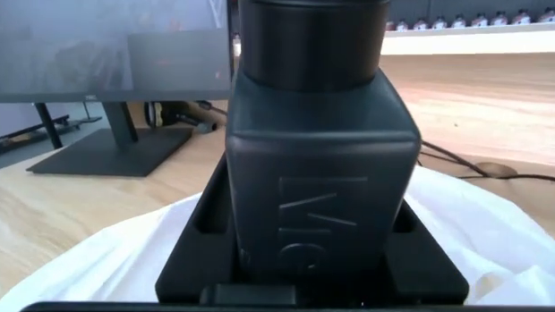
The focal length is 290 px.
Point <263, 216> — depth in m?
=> 0.064 m
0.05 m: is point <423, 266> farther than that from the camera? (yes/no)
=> yes
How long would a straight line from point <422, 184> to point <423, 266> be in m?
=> 0.183 m
